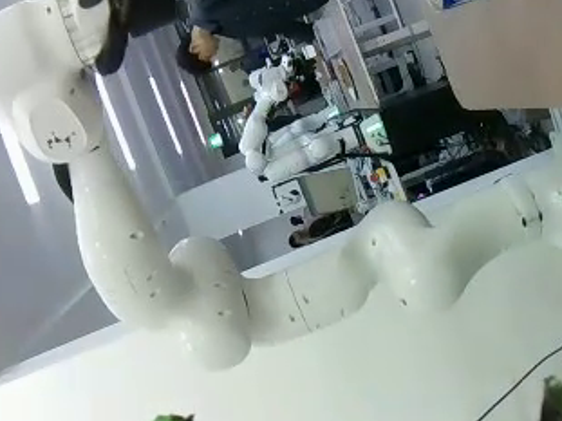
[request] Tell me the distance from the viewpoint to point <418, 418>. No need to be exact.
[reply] 80 in
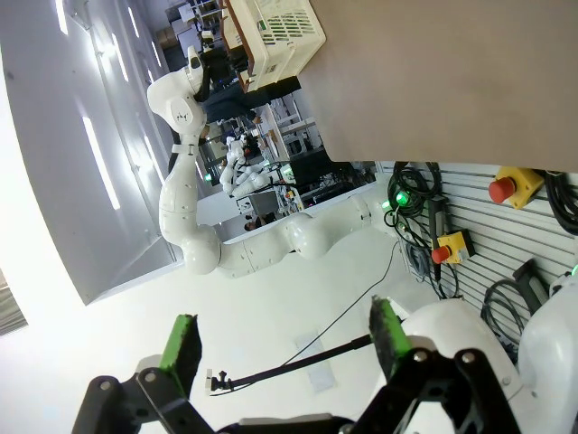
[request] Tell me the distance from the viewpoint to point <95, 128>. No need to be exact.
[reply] 126 in
